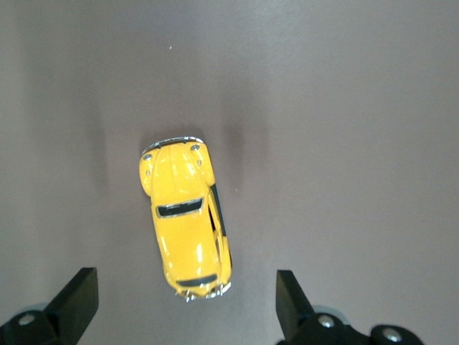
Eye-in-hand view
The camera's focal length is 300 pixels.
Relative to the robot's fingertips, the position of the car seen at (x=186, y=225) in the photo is higher.
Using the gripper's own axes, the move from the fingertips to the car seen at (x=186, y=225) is 0.3 cm to the left, 2.2 cm up and 2.0 cm forward.
